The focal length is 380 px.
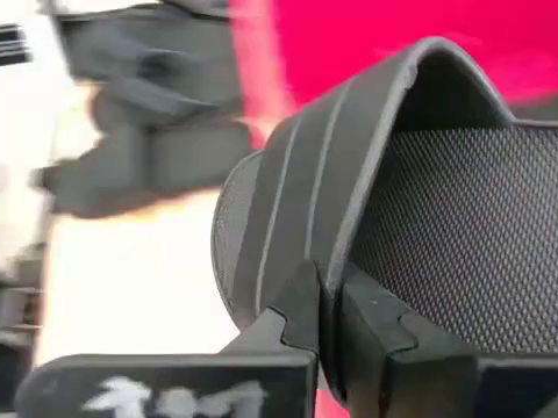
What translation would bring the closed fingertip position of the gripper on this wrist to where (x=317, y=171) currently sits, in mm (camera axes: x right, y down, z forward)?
(0, -31, 7)

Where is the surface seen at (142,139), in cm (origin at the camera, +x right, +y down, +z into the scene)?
(-17.5, -8.8, 48.3)

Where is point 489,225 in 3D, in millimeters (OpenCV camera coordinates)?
(72, 6, 126)

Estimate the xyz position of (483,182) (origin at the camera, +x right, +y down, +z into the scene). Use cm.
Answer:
(7.3, -0.9, 13.2)

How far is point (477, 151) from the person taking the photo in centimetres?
13.7

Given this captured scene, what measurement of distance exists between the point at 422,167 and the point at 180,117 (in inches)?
16.98

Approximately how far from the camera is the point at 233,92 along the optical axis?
53.1 cm

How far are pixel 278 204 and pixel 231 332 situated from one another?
0.33 metres

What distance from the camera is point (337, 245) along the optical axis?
3.67 inches

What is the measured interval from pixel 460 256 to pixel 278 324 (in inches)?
3.38

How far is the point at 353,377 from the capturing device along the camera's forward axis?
0.248 feet

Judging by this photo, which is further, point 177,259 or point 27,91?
point 27,91

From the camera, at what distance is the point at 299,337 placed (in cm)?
6.1

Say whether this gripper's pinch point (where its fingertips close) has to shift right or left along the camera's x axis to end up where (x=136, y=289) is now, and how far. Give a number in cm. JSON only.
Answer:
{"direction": "left", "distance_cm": 18.6}

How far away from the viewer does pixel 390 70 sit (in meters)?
0.10

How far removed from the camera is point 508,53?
49.0 centimetres

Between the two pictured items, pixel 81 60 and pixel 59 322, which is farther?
pixel 81 60

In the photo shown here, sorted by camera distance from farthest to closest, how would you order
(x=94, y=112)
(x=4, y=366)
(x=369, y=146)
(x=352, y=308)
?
(x=94, y=112) > (x=4, y=366) > (x=369, y=146) > (x=352, y=308)

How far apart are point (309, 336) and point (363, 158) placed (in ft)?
0.17

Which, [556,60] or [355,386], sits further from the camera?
[556,60]

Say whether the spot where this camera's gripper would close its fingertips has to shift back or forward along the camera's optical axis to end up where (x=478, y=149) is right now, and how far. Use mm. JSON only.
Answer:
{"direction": "forward", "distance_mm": 28}

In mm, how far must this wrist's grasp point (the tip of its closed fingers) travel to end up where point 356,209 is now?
25

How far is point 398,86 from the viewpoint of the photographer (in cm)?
9.8

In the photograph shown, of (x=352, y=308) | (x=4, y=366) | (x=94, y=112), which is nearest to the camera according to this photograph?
(x=352, y=308)

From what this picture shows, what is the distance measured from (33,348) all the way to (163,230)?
0.20 metres

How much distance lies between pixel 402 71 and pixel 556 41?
0.53m

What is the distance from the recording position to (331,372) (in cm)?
8.8
